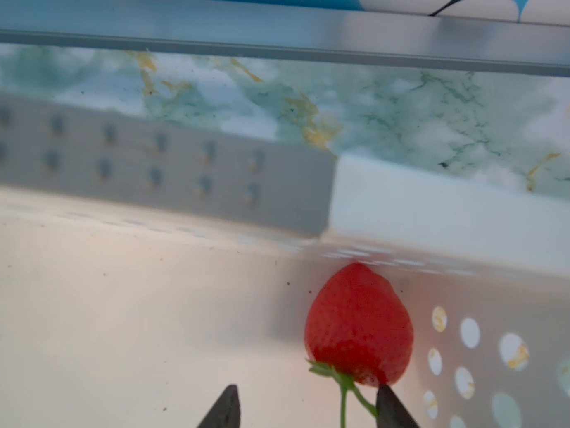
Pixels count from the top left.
Input: Say the move that gets the fingers lined up with the strawberry at (357, 319). Report lengths in centimeters. Leave out the unit. Count right and up as positive.
Output: (+1.9, +2.4)
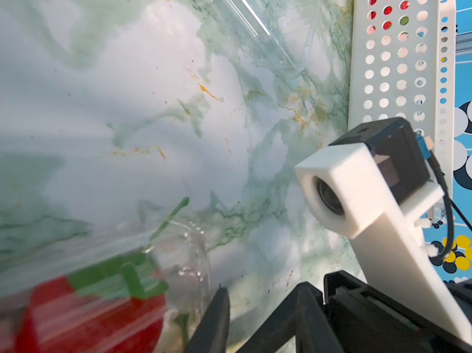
Input: Say the move that gets the fingers lined up with the white perforated basket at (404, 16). Report lengths in centimeters. Leave out the unit. Count right and up as positive.
Output: (+14.3, +8.2)
